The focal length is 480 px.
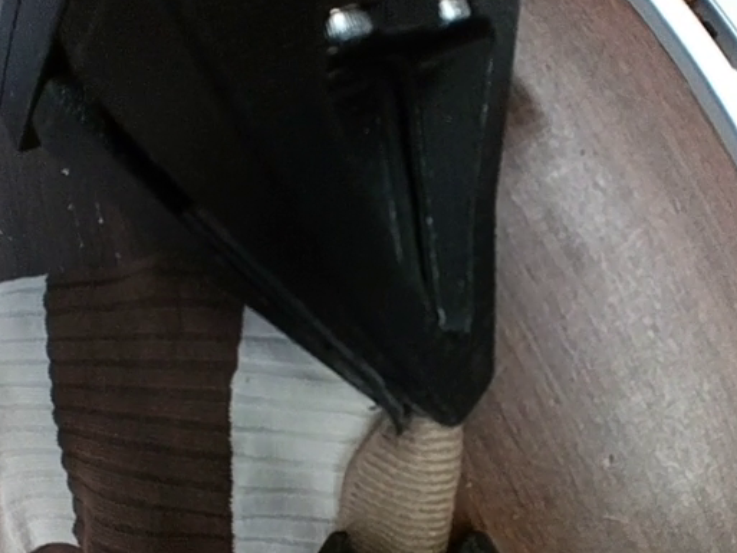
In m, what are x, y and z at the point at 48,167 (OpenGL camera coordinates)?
(-0.099, 0.035, -0.125)

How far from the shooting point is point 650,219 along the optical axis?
0.09m

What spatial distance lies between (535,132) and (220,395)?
0.298 ft

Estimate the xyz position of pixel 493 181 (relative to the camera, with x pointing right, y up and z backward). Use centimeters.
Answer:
(1.9, 1.5, -7.3)

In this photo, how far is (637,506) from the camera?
0.275 ft

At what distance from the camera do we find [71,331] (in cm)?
11.6

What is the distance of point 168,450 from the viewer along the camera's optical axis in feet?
0.35

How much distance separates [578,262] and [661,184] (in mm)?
27

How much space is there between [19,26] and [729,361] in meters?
0.14

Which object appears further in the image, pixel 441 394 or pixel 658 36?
pixel 658 36

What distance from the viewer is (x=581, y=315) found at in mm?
91

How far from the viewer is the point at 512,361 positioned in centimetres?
9.3

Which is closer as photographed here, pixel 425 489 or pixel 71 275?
pixel 425 489

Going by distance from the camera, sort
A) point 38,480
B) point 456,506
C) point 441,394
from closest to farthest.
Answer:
point 441,394
point 456,506
point 38,480

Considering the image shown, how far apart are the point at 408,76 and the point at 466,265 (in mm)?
29

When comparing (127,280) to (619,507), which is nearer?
(619,507)

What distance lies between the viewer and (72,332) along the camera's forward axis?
0.379 ft

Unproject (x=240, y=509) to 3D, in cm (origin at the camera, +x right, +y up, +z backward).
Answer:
(-3.0, -5.3, -10.1)

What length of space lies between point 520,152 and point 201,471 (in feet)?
0.34

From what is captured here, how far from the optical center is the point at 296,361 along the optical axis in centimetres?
10.0

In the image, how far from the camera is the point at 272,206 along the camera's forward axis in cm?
4.6

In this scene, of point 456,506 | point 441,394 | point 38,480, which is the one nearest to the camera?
point 441,394

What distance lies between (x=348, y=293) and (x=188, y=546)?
0.297ft
